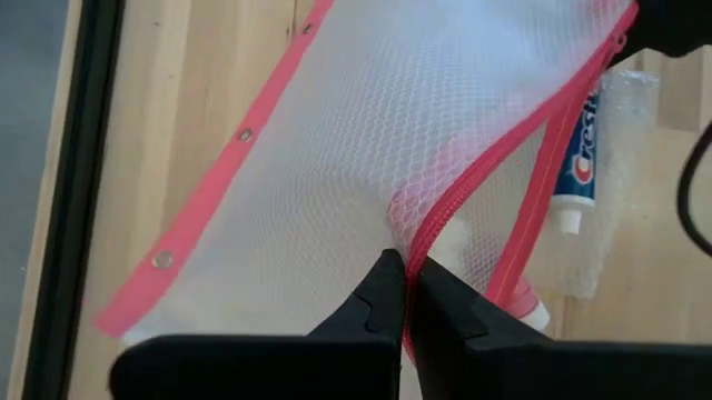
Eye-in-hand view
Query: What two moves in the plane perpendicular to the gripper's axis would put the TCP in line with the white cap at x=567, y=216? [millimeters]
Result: 175 right / 64 down
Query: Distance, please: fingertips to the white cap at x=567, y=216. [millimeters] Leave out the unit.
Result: 273
